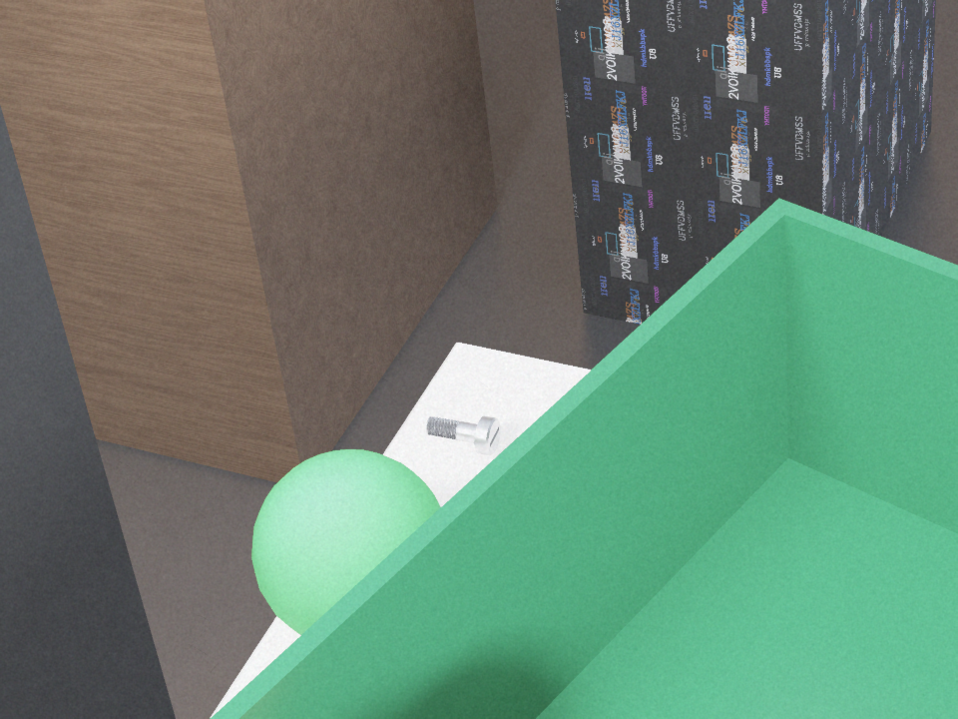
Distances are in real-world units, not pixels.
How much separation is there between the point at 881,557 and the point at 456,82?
1.610 meters

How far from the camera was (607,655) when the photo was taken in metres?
0.795

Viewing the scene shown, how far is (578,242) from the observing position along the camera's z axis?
233.0 centimetres

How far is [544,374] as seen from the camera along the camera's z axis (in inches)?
36.14

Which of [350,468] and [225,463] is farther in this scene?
[225,463]

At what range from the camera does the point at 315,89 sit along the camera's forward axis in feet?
6.826

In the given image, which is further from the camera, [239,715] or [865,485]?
[865,485]

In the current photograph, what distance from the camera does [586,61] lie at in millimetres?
2174

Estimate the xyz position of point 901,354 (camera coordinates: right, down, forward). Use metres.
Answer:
(0.148, -0.002, 0.788)

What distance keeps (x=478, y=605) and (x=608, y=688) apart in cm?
8.8

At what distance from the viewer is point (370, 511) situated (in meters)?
0.771

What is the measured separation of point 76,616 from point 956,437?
0.506 m

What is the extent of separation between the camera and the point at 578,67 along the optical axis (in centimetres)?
218.3

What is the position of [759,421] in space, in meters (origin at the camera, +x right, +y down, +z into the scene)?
(0.104, 0.023, 0.831)

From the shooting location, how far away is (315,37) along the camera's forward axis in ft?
6.760

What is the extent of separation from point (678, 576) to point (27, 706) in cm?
41.4

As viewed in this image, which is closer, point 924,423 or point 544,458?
point 544,458
